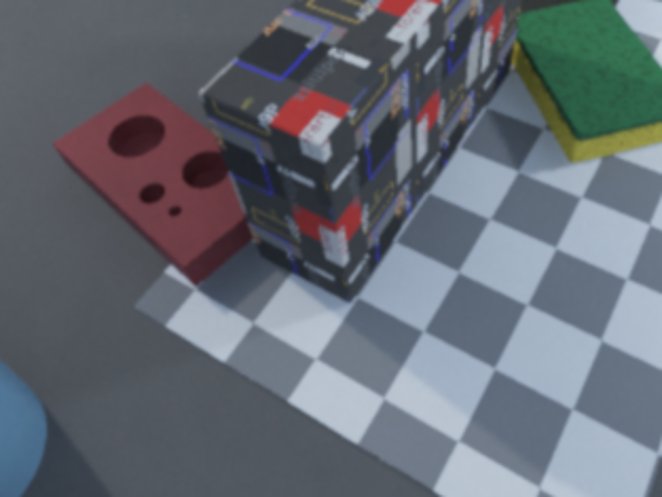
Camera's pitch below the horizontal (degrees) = 57
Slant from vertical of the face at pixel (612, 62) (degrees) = 90
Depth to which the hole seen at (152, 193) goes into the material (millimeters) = 12
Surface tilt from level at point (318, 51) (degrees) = 0
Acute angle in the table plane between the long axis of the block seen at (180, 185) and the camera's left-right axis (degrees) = 45
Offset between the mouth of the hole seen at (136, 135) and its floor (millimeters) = 16
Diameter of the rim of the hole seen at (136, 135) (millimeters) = 34
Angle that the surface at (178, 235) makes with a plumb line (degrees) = 90
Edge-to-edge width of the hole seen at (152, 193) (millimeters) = 15
